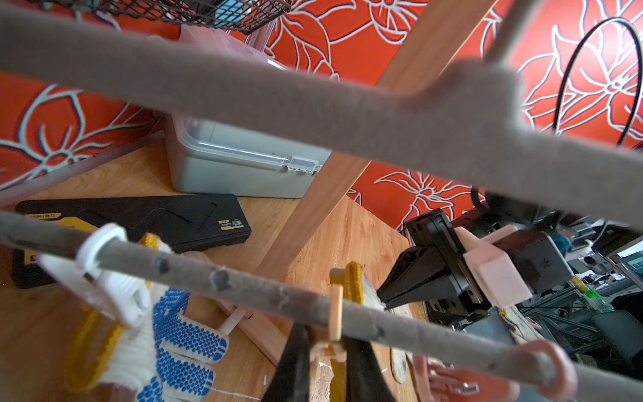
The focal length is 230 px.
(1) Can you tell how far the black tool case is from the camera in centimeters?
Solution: 34.6 centimeters
